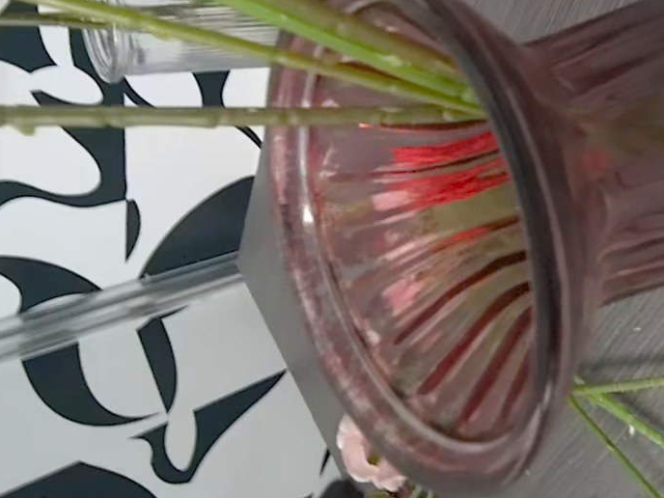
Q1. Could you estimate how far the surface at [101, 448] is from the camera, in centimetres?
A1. The camera is 85.2 centimetres from the surface at [101, 448].

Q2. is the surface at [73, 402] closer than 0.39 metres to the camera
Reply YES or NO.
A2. NO

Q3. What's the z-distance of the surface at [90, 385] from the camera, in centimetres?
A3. I'd estimate 87.6 centimetres.

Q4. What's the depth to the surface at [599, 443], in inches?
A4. Looks like 15.7 inches.

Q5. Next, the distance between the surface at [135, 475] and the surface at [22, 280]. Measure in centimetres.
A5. Straight line: 23.0 centimetres.

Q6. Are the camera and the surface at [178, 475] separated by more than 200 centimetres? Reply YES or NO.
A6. NO

